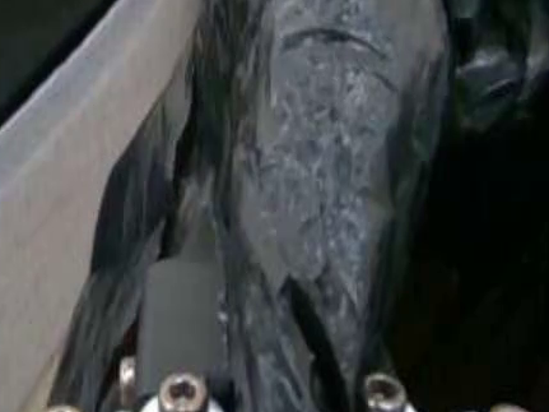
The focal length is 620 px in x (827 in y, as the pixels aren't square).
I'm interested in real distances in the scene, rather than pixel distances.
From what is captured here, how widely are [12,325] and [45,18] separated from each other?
215mm

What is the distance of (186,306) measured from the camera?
117 mm

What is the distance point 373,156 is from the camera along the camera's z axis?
0.375 ft

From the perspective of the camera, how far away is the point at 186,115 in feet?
0.515

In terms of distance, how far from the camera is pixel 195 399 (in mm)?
100

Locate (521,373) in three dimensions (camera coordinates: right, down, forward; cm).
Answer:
(8.5, 4.4, 22.7)

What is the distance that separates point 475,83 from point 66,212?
0.481 m

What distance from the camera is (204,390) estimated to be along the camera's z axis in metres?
0.101

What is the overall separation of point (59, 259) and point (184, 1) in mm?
390

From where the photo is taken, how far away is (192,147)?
6.01 inches

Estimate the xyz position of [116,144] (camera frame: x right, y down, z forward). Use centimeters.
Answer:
(-17.0, -5.0, 65.9)

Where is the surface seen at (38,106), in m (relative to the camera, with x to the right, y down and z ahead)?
(-0.213, -0.068, 0.542)

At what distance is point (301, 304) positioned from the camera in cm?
10.7

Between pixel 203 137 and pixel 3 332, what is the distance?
16.00 inches

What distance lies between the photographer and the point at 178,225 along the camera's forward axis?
144 millimetres

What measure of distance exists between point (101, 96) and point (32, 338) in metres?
0.196

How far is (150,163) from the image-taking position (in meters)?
0.162

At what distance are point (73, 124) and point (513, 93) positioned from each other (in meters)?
0.476
